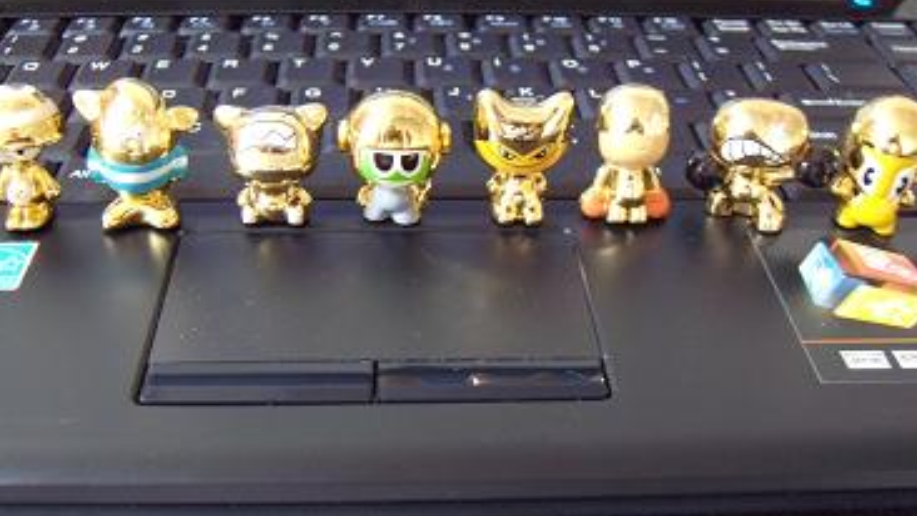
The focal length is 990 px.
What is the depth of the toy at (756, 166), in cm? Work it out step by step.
Endpoints: (768, 98), (726, 217)
True span: about 2.7 cm
Span in the image = sqrt((768 - 726)^2 + (217 - 98)^2) = 126 px
Distance from the camera = focal length * true span / span in the image = 990 * 2.7 / 126 = 21.2 cm
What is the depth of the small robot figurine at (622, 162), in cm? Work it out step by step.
Endpoints: (626, 84), (624, 225)
True span: about 3.1 cm
Span in the image = sqrt((626 - 624)^2 + (225 - 84)^2) = 141 px
Distance from the camera = focal length * true span / span in the image = 990 * 3.1 / 141 = 21.8 cm
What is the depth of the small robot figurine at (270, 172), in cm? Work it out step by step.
Endpoints: (270, 105), (270, 222)
True span: about 2.6 cm
Span in the image = 222 - 105 = 117 px
Distance from the camera = focal length * true span / span in the image = 990 * 2.6 / 117 = 22.0 cm
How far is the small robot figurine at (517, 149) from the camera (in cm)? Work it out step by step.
Endpoints: (525, 99), (525, 226)
True span: about 2.8 cm
Span in the image = 226 - 99 = 127 px
Distance from the camera = focal length * true span / span in the image = 990 * 2.8 / 127 = 21.8 cm
